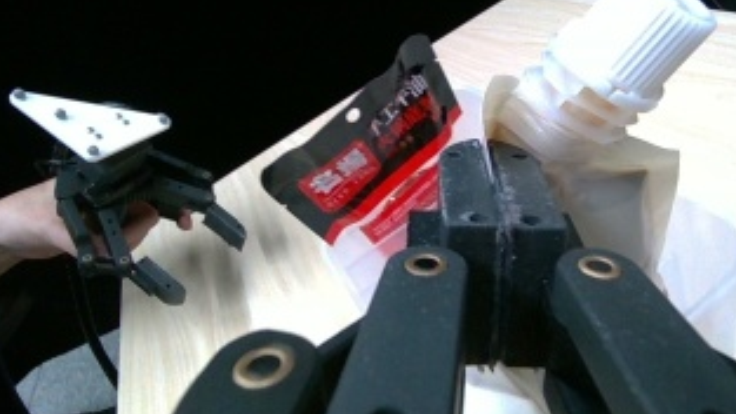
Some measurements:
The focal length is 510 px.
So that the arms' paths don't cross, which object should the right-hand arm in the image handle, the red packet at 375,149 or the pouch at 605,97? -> The pouch.
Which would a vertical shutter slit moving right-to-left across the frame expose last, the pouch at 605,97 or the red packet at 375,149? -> The red packet.
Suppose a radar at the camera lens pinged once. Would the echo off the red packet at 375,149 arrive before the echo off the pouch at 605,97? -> No.
